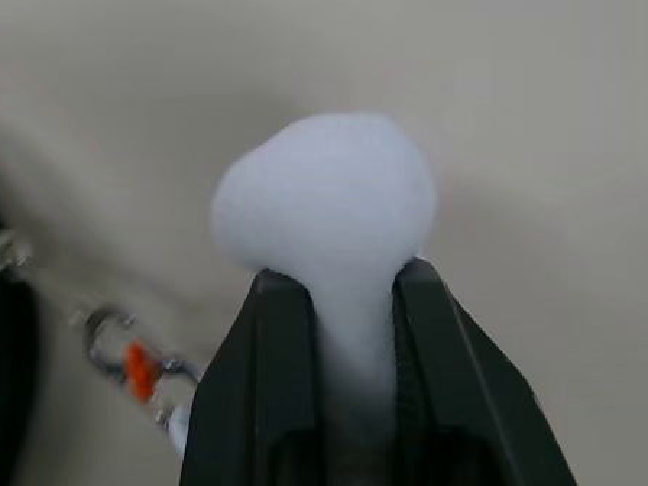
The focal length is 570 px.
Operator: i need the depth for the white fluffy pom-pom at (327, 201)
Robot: about 7.7 centimeters
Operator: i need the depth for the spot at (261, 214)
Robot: about 8.0 centimeters
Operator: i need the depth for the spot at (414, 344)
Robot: about 6.6 centimeters
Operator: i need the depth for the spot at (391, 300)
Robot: about 7.5 centimeters
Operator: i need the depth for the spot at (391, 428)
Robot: about 7.2 centimeters
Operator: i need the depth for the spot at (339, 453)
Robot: about 7.3 centimeters
